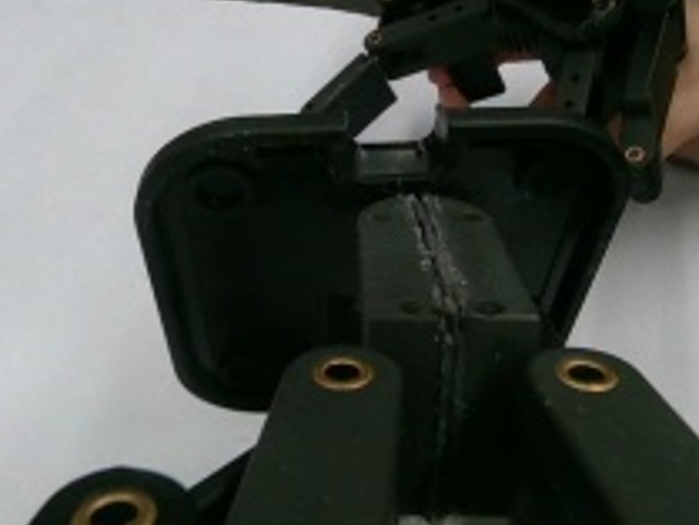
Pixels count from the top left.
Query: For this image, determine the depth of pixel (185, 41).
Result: 385 millimeters
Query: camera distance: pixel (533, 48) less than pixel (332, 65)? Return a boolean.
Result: true
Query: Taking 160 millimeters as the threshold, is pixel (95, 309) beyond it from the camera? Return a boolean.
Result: true
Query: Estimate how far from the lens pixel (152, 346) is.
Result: 265 millimeters
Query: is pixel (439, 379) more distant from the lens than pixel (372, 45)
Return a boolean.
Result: false
